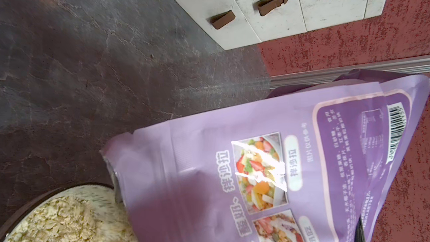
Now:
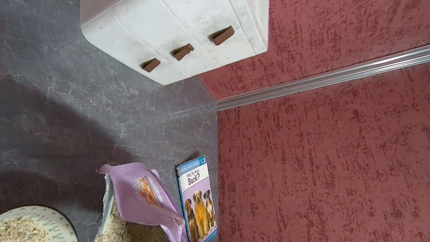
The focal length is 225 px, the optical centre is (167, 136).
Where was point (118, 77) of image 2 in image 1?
[182, 31]
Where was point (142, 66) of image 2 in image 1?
[211, 20]
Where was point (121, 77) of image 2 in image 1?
[185, 32]
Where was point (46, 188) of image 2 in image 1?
[99, 157]
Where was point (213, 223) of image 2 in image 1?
hidden
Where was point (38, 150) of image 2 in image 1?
[93, 110]
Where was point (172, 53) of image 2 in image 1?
[257, 4]
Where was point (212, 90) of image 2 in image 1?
[266, 64]
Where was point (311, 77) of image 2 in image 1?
[398, 61]
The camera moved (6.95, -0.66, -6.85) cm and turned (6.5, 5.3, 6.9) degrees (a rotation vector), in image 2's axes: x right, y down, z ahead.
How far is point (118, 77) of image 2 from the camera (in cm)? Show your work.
In image 1: (182, 31)
Lens distortion: small, but non-square pixels can throw off triangulation
Depth by eye ~ 44.0 cm
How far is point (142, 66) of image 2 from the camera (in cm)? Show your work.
In image 1: (211, 20)
Lens distortion: small, but non-square pixels can throw off triangulation
Depth by eye ~ 47.0 cm
